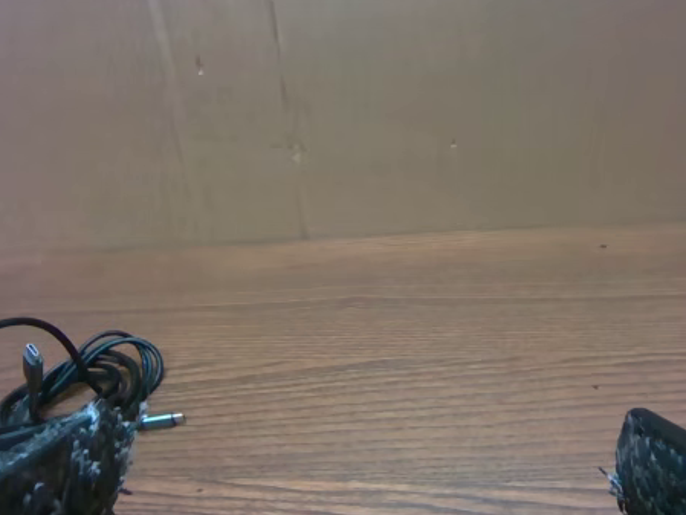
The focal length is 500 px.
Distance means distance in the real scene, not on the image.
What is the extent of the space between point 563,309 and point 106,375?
39.3 cm

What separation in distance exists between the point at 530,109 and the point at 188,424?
1.538 ft

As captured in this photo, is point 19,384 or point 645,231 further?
point 645,231

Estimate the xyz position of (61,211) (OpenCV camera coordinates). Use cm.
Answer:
(-38.2, -6.3, 70.1)

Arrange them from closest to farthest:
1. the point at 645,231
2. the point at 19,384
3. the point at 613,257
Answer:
the point at 19,384, the point at 613,257, the point at 645,231

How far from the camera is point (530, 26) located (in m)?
0.510

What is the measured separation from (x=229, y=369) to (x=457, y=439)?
0.202m

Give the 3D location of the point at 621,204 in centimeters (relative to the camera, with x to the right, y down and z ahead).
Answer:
(33.5, -6.4, 57.0)

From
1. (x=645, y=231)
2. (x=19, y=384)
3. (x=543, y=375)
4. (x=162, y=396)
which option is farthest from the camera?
(x=645, y=231)

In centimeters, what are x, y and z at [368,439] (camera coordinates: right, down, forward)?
(1.8, 12.3, 33.7)

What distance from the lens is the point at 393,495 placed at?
29.3cm

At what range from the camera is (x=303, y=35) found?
1.816ft

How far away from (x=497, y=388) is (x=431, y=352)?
0.067 meters

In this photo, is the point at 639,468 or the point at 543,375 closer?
the point at 639,468

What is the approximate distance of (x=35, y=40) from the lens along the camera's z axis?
1.994 ft

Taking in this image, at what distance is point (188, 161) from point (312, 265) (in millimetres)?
211

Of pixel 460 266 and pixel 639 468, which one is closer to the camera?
pixel 639 468

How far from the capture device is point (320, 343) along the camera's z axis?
44.6 centimetres

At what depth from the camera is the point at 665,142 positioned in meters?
0.535

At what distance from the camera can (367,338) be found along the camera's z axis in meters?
0.443

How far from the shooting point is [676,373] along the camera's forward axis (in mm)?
346

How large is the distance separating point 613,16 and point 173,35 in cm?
48.5

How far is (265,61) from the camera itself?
0.573m
